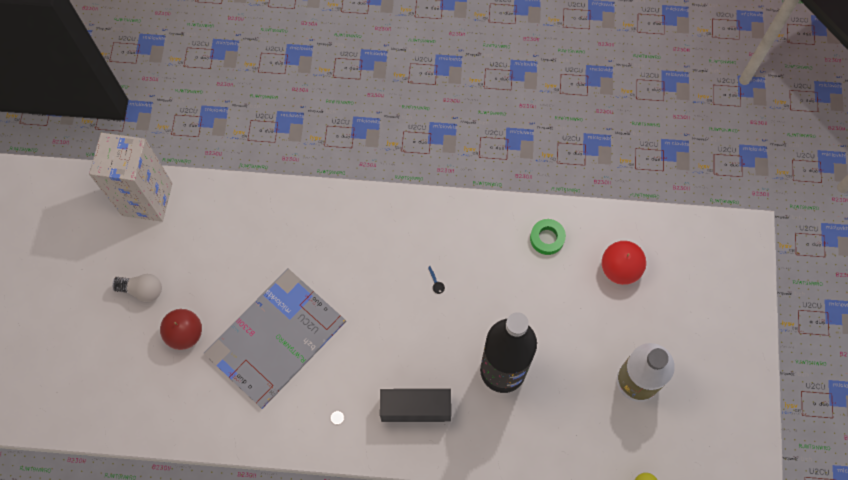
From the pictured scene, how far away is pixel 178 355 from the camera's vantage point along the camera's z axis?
171.1 centimetres

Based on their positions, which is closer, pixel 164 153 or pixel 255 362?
pixel 255 362

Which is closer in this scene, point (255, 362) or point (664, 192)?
point (255, 362)

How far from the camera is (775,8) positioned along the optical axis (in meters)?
2.829

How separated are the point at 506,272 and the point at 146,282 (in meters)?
0.600

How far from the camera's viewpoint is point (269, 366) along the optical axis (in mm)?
1693

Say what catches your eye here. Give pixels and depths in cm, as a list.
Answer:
- bottle (645, 372): 156.1 cm
- block (415, 405): 162.1 cm

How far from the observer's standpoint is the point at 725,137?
8.859 feet

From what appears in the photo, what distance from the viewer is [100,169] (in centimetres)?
162.2

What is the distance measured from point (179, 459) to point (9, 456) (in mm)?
991

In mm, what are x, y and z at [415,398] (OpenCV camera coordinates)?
(-13, 249, 1625)

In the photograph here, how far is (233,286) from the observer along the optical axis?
175.0 cm

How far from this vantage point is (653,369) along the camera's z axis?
61.10 inches

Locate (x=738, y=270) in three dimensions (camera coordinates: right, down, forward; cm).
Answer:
(53.4, 5.2, 175.4)

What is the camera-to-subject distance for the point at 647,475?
160.7 centimetres

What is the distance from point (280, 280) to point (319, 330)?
0.111m

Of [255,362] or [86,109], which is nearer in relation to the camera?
[255,362]

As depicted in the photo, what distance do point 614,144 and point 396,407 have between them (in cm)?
130.8
